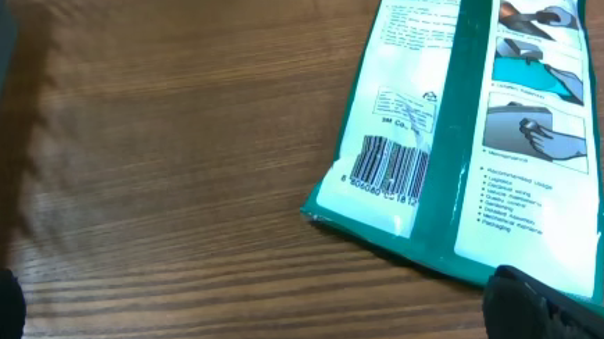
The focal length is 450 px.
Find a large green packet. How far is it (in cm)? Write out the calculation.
Position in the image: (460, 182)
Opposite edges: (353, 89), (599, 131)
Apparent size = sqrt((599 - 353)^2 + (131 - 89)^2) = 250 px
Actual size: about 13.3 cm
Depth = focal length * actual size / apparent size = 450 * 13.3 / 250 = 23.9 cm
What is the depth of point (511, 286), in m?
0.085
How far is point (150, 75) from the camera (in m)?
0.312
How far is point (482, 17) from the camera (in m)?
0.293
